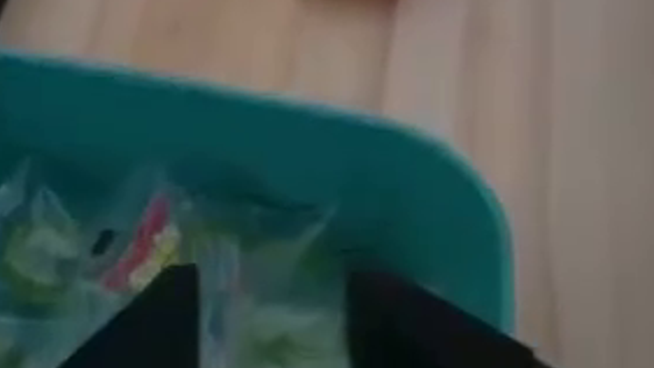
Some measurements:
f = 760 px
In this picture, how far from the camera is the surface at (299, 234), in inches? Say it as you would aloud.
seven inches
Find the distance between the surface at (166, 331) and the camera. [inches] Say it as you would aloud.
three inches
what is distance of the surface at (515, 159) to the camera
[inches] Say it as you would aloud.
nine inches
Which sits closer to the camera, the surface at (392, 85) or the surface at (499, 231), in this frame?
the surface at (499, 231)
